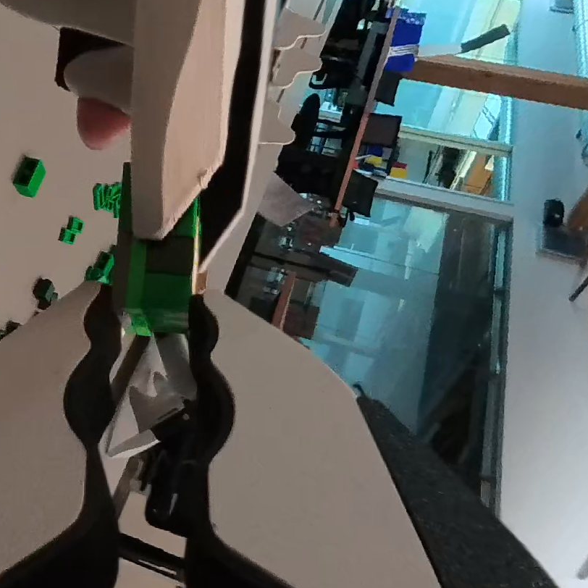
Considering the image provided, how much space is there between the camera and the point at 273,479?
0.079 m

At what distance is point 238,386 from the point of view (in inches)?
3.79

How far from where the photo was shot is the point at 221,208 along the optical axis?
16.4 centimetres

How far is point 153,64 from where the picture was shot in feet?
0.350

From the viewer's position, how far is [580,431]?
4.785m

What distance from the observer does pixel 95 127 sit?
0.553 ft

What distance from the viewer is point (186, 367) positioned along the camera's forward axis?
57.0 centimetres

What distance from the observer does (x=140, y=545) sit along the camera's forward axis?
74.12 inches

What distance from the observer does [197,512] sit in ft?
0.235

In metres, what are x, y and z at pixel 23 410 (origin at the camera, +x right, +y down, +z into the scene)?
(-0.042, 0.018, 0.082)
